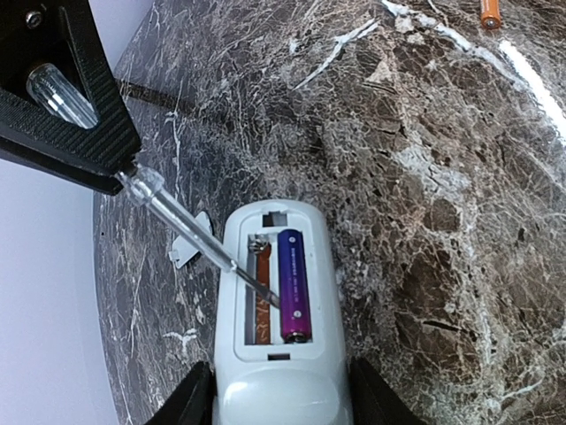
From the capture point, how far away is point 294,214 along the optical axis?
123 mm

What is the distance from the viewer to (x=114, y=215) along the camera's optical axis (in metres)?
0.43

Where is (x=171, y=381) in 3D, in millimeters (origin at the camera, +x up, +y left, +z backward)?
(-49, 31, -76)

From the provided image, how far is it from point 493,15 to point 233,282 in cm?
16.8

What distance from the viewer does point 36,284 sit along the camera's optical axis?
44.0 cm

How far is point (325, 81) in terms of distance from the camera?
174mm

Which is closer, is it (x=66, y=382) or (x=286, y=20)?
(x=286, y=20)

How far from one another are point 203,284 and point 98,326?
41.5 centimetres

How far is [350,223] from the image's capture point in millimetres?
155

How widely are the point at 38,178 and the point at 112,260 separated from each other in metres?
0.31

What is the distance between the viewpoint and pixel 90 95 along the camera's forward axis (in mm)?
79

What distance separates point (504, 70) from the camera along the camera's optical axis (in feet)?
0.33

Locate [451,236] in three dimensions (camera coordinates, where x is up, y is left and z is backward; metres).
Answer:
(-0.010, -0.077, -0.118)

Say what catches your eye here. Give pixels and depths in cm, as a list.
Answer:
- white remote control [279, 354]: 8.6 cm
- purple battery [294, 285]: 10.0 cm

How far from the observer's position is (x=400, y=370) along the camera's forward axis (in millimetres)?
125

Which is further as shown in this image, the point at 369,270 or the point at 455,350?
the point at 369,270

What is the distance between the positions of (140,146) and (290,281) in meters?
0.07
